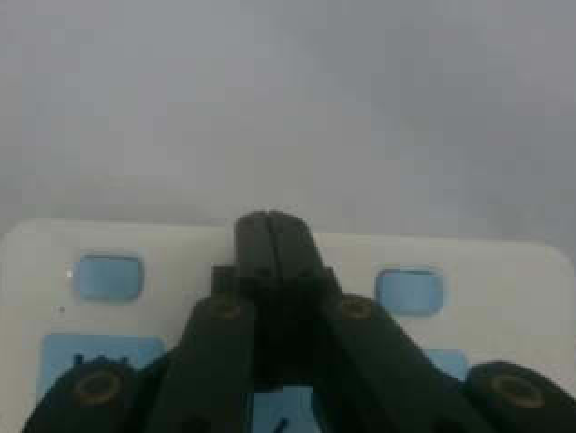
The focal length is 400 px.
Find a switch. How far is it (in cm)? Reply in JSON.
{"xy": [106, 277], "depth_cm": 10.8}
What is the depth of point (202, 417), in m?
0.047
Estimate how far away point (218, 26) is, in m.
0.147
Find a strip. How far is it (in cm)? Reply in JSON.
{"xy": [484, 273], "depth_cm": 11.2}
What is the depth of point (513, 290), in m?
0.112
